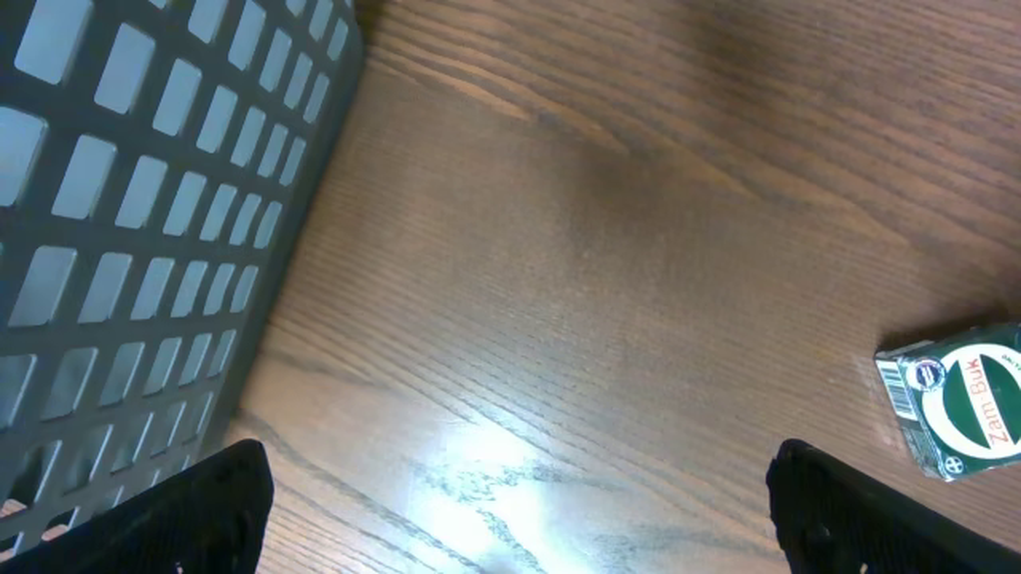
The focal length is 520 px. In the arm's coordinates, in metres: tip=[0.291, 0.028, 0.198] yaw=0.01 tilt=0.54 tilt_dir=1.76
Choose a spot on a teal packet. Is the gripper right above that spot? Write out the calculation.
Teal packet: pixel (951, 377)
Where the gripper would land: (549, 375)
Offset right in the image ≈ 0.198 m
Offset up in the image ≈ 0.004 m
Image right, in the arm's axes = (cos(yaw), sin(yaw)) = (cos(0.01), sin(0.01)) = (1.000, 0.010)
Image up, in the arm's axes = (-sin(yaw), cos(yaw)) = (-0.010, 1.000)
Move = offset right * image right + offset up * image up = 0.198 * (1.000, 0.010) + 0.004 * (-0.010, 1.000) = (0.198, 0.006) m
Goal = tip + move = (0.291, 0.028) + (0.198, 0.006) = (0.489, 0.034) m
Distance to move = sqrt(0.198^2 + 0.006^2) = 0.198 m
Lined up (within 0.02 m)? 0.198 >= 0.02, so no
